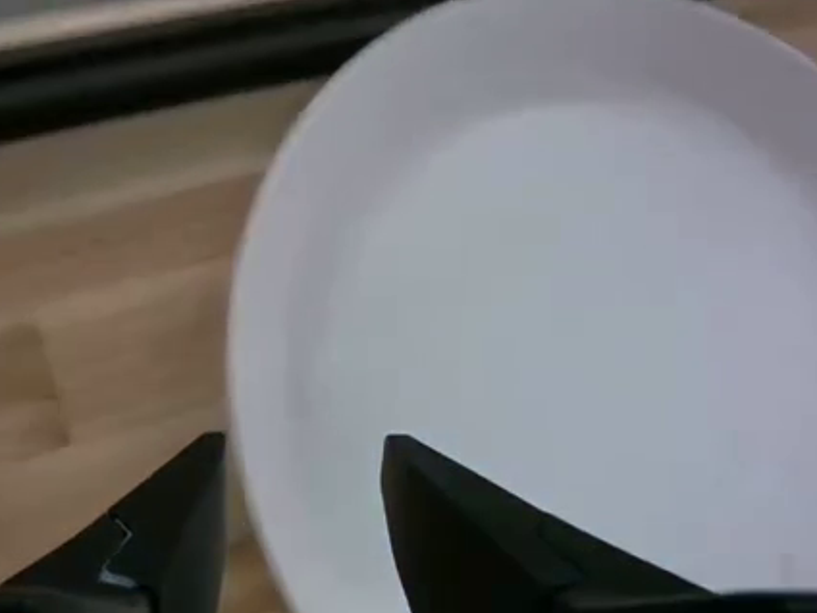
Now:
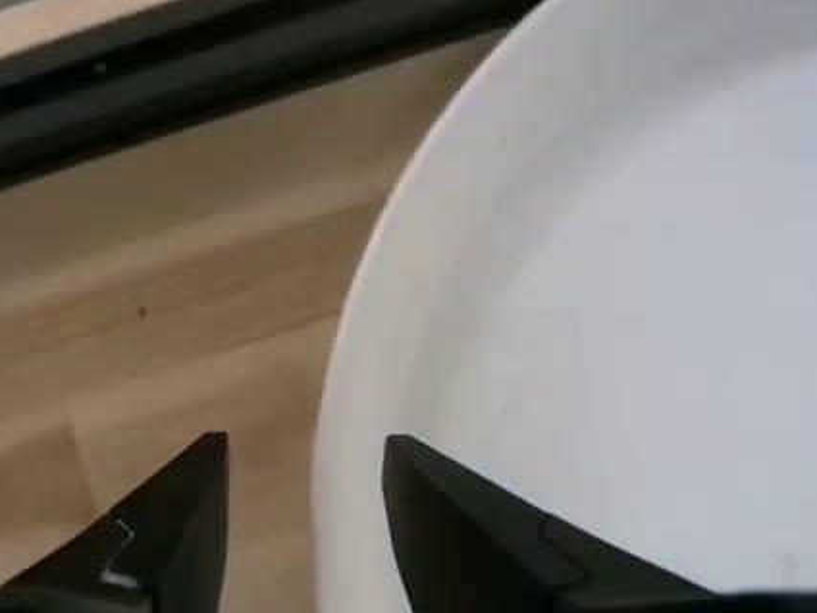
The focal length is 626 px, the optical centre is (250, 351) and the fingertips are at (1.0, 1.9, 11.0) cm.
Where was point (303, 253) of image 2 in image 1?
[204, 209]
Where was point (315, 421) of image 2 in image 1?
[224, 347]
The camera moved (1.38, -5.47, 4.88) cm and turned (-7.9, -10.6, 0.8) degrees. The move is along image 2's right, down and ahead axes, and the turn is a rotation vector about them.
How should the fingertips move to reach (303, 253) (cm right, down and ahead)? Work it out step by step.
In image 1: (204, 209)
Lens distortion: small
With the camera's turn undone = (204, 209) rotated by (7.9, 10.6, -0.8) degrees = (318, 114)
Parallax in y = 114 - 253 = -139 px
Pixels from centre = 114 - 351 = -237 px
Depth = (focal length * move down - pixels from centre * move ahead) / parallax = (626 * (-5.47) - (-237) * 4.88) / (-139) = (-3424.22 - (-1156.56)) / (-139) = -2267.66 / (-139) = 16.3 cm
Right of the camera = (x - centre x) * depth / focal length = (303 - 250) * 16.3 / 626 = 1.4 cm
Down from the camera = (y - centre y) * depth / focal length = (253 - 351) * 16.3 / 626 = -2.6 cm
From the fingertips = (right, down, depth) - fingertips = (1.4, -2.6, 16.3) - (1.0, 1.9, 11.0) = (0.4, -4.5, 5.3) cm
Between the fingers? no
